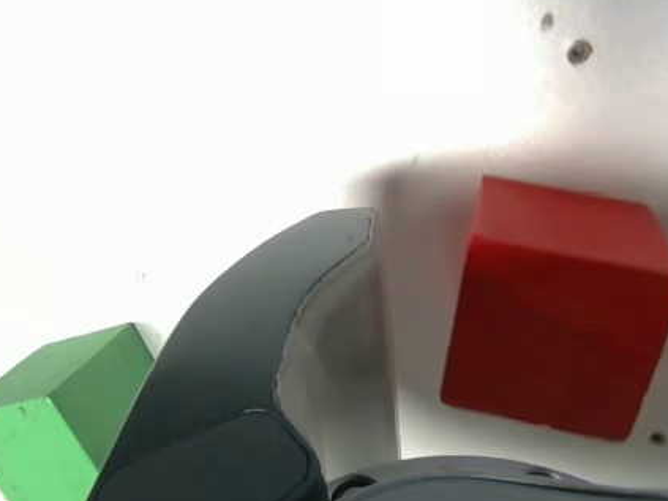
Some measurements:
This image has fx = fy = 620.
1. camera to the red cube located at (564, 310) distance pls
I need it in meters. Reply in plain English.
The red cube located at (564, 310) is at a depth of 0.112 m.
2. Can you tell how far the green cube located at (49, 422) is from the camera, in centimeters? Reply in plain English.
The camera is separated from the green cube located at (49, 422) by 16.9 cm.
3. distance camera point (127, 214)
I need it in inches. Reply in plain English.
Point (127, 214) appears at a camera distance of 7.2 in.
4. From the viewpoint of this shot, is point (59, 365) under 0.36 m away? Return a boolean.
true
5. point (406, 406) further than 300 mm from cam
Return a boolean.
false
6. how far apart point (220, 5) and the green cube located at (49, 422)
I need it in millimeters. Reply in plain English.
In the real scene, point (220, 5) and the green cube located at (49, 422) are separated by 117 mm, point to point.
